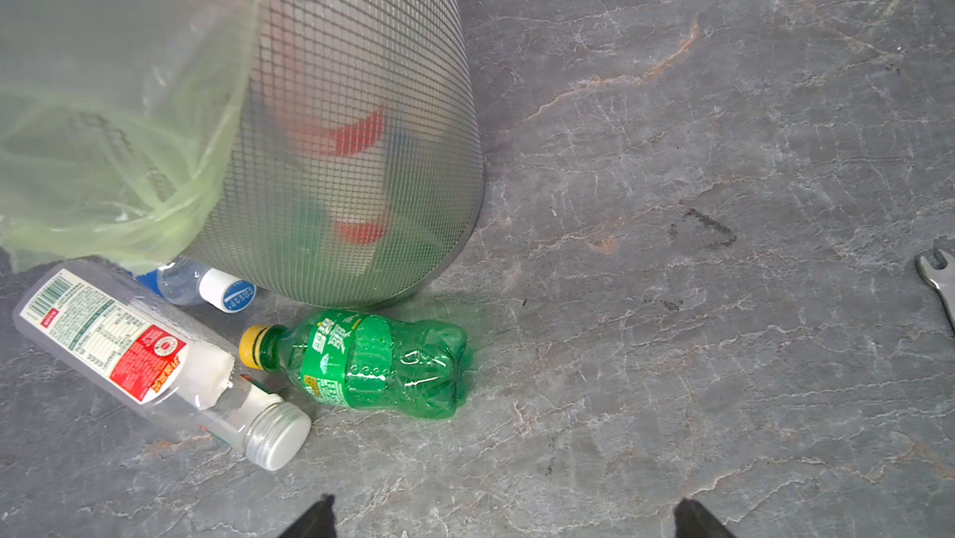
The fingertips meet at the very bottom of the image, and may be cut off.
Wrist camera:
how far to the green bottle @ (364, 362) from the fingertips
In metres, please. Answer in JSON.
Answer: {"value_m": 0.178}
